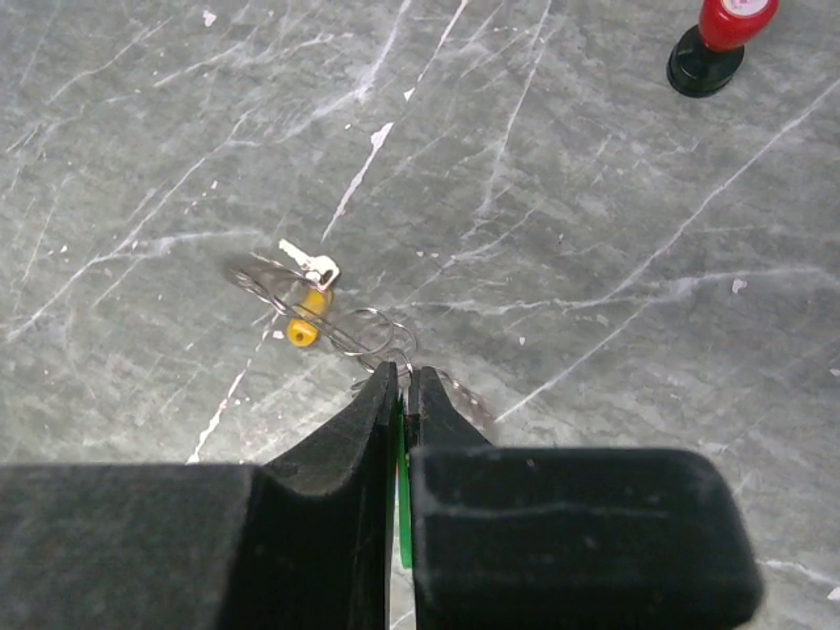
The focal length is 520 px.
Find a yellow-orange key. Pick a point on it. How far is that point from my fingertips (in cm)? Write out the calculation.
Where the fingertips would meet: pixel (419, 369), depth ≈ 14.9 cm
Yellow-orange key: pixel (302, 334), depth ≈ 37.4 cm
Ahead = object depth − fingertip depth = 37.4 − 14.9 = 22.5 cm
Right of the fingertips ≈ -8.9 cm
Down from the fingertips ≈ 0.0 cm
Straight-line distance = √(ahead² + right² + down²) = √(22.5² + (-8.9)² + 0.0²) = 24.2 cm
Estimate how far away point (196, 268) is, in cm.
40.0
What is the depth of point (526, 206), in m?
0.355
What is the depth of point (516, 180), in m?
0.357
